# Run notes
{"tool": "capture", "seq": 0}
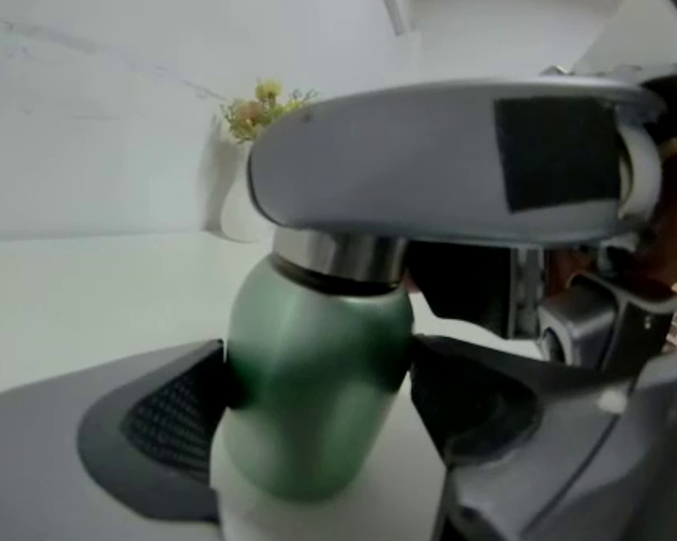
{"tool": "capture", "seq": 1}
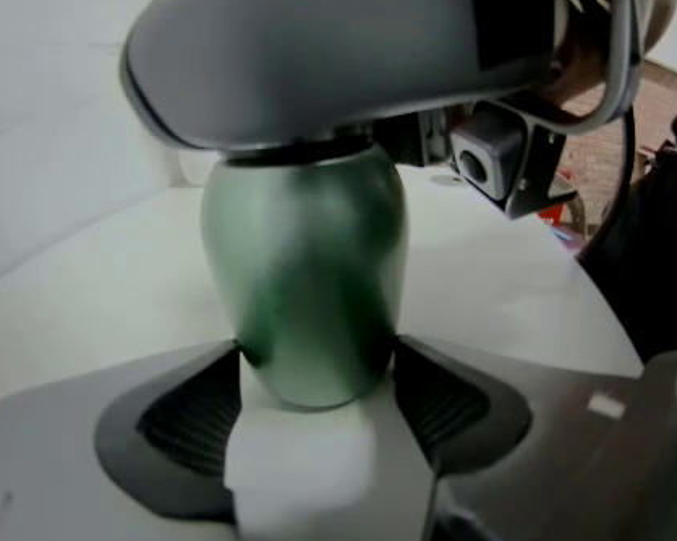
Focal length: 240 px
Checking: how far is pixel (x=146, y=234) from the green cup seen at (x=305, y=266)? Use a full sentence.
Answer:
The distance separating pixel (x=146, y=234) and the green cup seen at (x=305, y=266) is roughly 29.7 centimeters.
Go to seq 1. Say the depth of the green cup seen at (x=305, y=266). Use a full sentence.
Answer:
Seen from the camera, the green cup seen at (x=305, y=266) lies at a depth of 6.1 centimeters.
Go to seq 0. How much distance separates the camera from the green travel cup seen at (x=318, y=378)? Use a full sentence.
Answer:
From the look of it, the green travel cup seen at (x=318, y=378) is 9.4 centimeters from the camera.
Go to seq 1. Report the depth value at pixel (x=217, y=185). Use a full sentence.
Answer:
Along the camera's viewing axis, pixel (x=217, y=185) is 5.9 centimeters out.
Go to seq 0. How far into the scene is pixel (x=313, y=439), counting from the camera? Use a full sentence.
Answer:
The camera sees pixel (x=313, y=439) at a depth of 10.6 centimeters.
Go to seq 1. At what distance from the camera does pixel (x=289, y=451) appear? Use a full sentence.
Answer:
The distance between the lens and pixel (x=289, y=451) is 9.2 centimeters.
